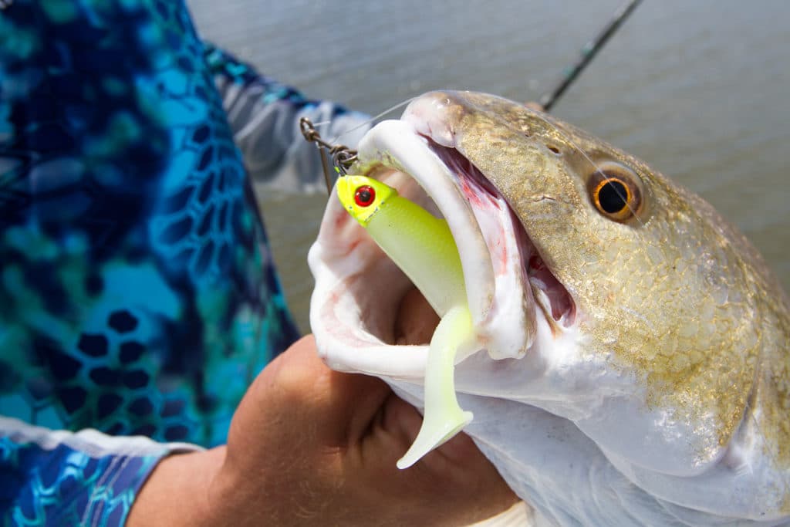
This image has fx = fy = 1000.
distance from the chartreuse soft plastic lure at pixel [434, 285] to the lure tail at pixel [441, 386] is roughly 1.7 inches
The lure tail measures 0.6 inches across.
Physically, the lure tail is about 1.8 inches in length.
